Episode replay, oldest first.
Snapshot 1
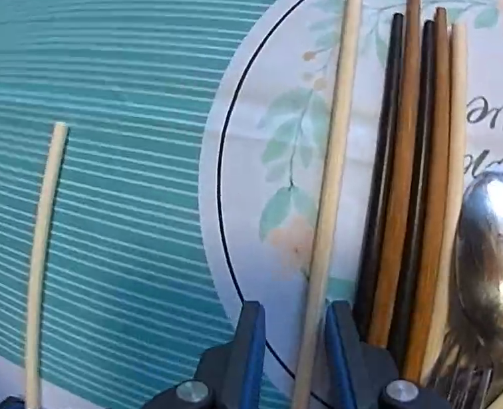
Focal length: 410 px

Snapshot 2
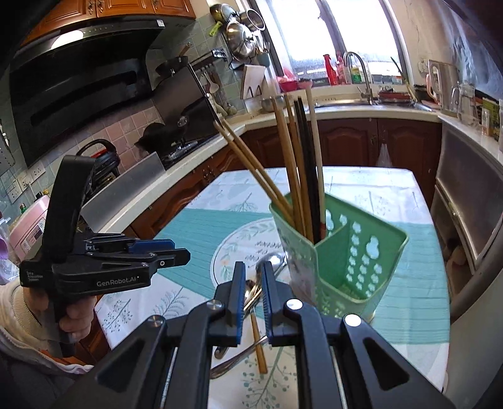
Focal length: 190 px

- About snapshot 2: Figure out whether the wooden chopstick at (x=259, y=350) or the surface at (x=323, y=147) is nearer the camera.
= wooden chopstick at (x=259, y=350)
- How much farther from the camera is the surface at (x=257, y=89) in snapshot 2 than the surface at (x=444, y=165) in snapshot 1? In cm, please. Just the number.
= 95.0
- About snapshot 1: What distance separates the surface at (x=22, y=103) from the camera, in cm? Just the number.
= 15.7
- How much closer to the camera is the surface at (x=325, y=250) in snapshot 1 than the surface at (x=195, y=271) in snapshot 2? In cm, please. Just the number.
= 22.0
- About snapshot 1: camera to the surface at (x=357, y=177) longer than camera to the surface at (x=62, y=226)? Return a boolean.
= False
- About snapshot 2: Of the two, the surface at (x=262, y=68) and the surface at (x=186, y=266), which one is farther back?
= surface at (x=262, y=68)
